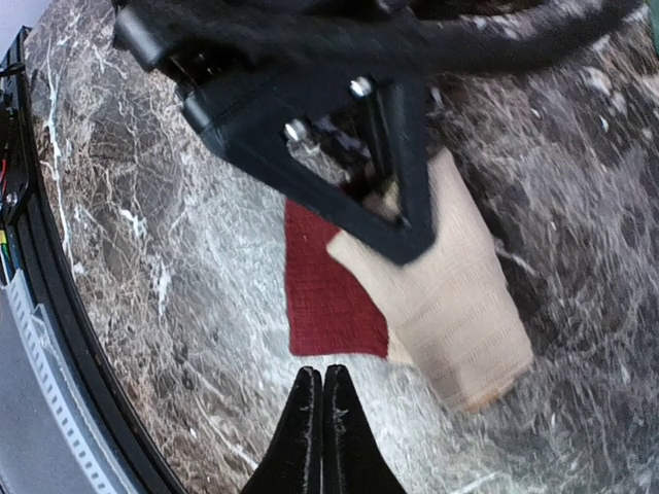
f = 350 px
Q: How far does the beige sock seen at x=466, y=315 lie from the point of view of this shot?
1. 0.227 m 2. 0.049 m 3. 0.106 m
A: 3
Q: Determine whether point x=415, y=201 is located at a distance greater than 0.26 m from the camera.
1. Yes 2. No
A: 2
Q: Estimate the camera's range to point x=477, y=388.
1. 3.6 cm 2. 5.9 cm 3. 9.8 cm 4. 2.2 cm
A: 3
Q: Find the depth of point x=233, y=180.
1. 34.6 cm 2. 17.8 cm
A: 2
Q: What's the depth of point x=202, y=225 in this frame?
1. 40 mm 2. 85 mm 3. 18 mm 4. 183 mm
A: 4
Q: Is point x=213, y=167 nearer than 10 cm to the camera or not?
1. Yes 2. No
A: 2
